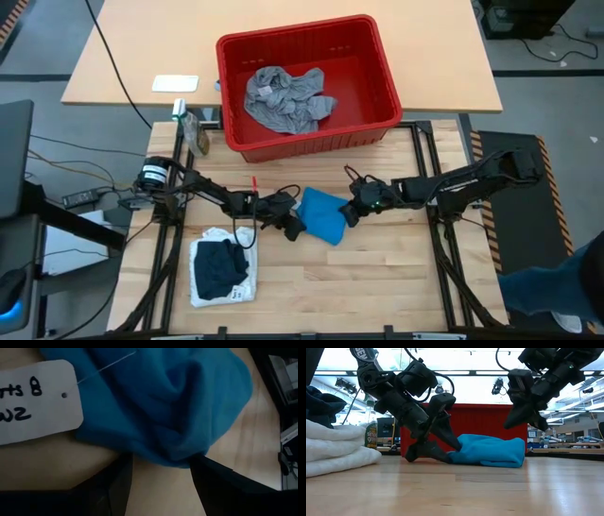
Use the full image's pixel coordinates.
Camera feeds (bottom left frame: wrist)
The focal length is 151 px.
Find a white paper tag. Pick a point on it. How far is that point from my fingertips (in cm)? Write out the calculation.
Where the fingertips would meet: at (164, 459), depth ≈ 11.0 cm
White paper tag: at (32, 399), depth ≈ 7.5 cm
Ahead = object depth - fingertip depth = 7.5 - 11.0 = -3.5 cm
Right of the fingertips ≈ -6.9 cm
Down from the fingertips ≈ -3.6 cm
Straight-line distance = √(ahead² + right² + down²) = √((-3.5)² + (-6.9)² + (-3.6)²) = 8.5 cm
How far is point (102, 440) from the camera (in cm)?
9.6
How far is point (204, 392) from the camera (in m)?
0.090
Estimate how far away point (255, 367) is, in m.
0.412
